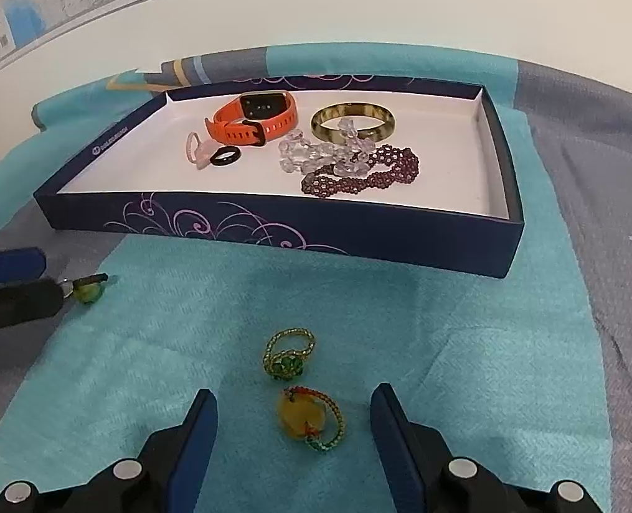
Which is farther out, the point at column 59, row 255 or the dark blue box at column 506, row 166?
the point at column 59, row 255
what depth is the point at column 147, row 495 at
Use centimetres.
5.9 cm
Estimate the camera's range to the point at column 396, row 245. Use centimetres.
16.5 cm
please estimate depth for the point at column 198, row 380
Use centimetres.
13.6 cm
